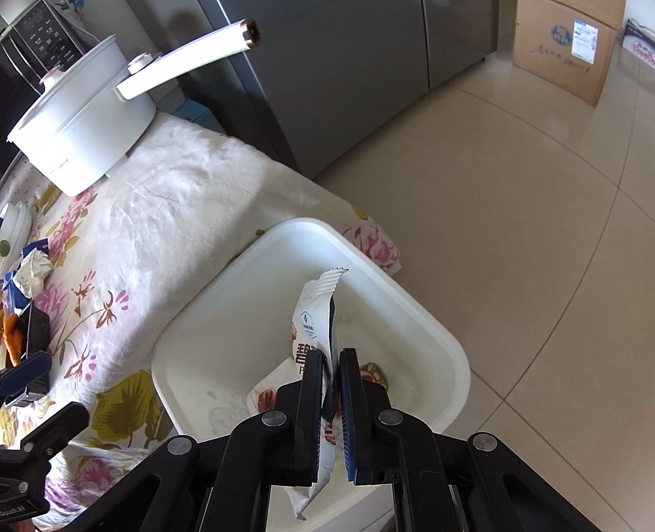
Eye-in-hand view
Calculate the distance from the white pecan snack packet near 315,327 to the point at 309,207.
~17.6 cm
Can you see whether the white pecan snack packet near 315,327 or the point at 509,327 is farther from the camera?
the point at 509,327
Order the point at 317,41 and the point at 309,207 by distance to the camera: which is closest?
the point at 309,207
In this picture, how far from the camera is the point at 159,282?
~21.9 cm
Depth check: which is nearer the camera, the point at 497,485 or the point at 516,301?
the point at 497,485
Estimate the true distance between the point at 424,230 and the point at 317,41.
~37.8 cm
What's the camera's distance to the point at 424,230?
~52.7 cm
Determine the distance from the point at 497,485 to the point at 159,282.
~24.9 cm
